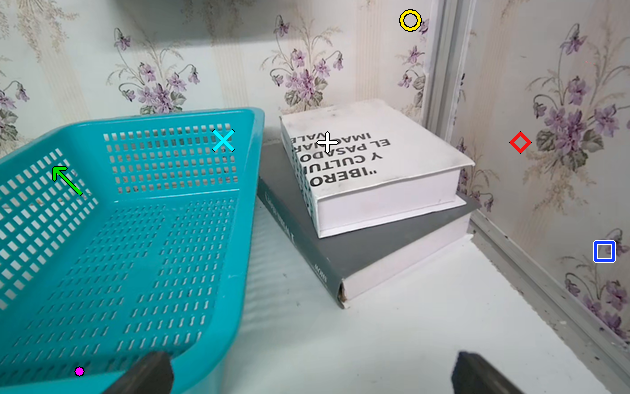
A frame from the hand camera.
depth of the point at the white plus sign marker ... 0.35 m
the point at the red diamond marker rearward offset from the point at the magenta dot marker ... 0.16 m
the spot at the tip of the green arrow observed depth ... 0.34 m
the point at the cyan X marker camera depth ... 0.41 m
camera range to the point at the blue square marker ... 0.30 m
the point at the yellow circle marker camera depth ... 0.46 m
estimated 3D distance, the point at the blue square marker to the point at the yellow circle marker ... 0.37 m
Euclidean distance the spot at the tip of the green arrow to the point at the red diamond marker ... 0.56 m
